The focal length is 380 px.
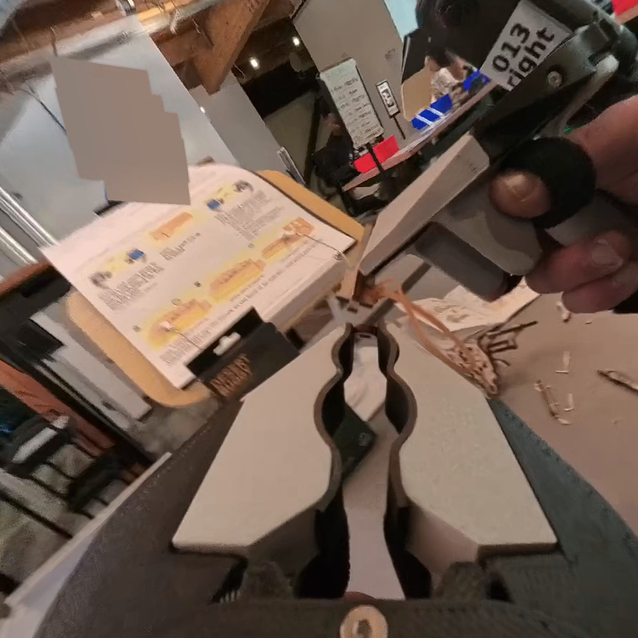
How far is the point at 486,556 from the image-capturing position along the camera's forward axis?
54 mm

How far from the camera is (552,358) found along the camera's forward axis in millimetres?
366

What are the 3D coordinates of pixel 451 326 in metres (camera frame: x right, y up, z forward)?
(0.174, -0.014, 0.476)

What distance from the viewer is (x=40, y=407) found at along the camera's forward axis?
95.79 inches

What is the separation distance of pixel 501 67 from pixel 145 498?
0.855 ft

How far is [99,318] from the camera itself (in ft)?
1.610

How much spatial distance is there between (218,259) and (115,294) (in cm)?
12.7

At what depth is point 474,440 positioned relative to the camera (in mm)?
76

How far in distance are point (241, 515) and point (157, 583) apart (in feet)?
0.049

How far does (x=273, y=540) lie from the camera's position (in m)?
0.061

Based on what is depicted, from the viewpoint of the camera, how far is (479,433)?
0.078m

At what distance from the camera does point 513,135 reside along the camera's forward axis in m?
0.149

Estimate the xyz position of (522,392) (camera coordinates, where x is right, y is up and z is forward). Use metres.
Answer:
(0.205, -0.076, 0.352)

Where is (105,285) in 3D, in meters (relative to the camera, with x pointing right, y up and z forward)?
(-0.253, 0.033, 0.514)

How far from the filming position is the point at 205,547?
6.1cm
